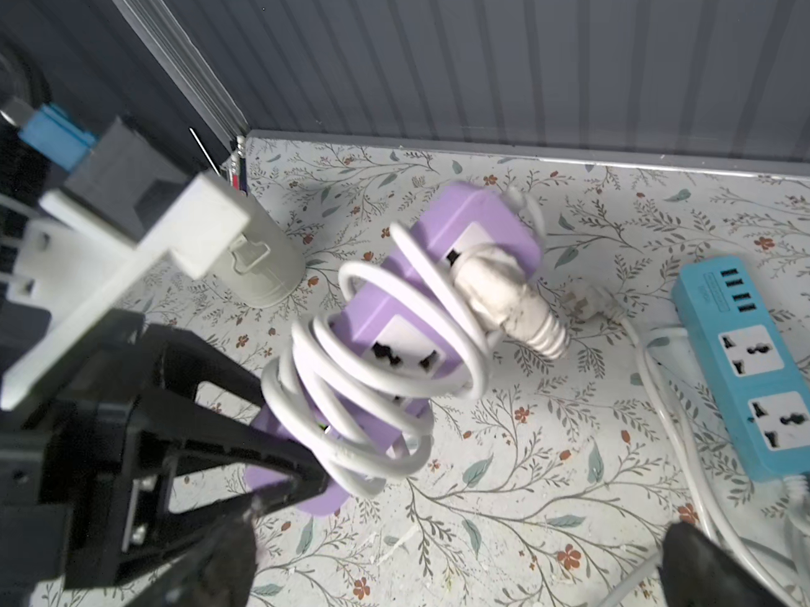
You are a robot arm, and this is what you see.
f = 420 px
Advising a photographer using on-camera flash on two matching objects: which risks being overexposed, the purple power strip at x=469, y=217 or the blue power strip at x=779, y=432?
the purple power strip
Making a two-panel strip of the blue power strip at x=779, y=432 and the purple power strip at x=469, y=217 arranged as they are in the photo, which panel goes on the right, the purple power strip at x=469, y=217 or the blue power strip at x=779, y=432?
the blue power strip
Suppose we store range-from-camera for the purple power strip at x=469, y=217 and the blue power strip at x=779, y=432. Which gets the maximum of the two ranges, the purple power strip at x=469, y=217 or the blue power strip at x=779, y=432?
the blue power strip
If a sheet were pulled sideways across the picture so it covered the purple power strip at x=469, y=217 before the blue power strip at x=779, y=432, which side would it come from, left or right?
left
